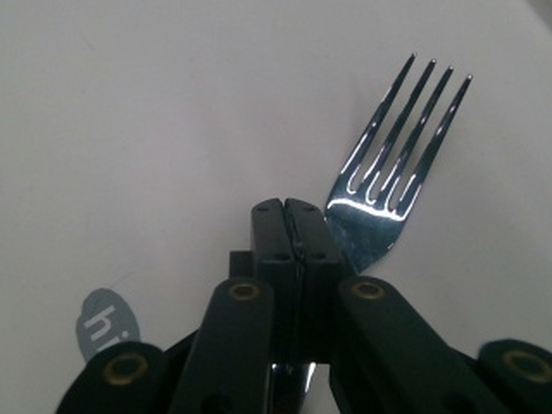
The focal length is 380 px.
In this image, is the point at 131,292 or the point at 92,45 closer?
the point at 131,292

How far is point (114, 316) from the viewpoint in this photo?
111 mm

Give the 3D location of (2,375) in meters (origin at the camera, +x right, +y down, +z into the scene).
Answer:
(-0.082, 0.051, 0.106)

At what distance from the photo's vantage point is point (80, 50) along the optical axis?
134mm

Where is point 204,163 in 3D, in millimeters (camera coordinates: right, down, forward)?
(-24, -15, 124)

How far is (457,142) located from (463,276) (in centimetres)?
4.3

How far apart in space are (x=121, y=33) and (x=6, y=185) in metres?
0.069

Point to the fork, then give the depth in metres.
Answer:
(370, 223), 0.120 metres

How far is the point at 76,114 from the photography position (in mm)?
128

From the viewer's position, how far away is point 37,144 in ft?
0.410

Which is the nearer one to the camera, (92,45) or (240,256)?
(240,256)

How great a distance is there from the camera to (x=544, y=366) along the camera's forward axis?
56 mm

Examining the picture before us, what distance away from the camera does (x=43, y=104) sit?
12.9 cm

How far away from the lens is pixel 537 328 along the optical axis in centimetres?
11.2

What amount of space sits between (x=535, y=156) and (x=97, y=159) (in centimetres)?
14.4

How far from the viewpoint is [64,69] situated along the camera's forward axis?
0.132 metres

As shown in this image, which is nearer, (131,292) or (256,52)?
(131,292)
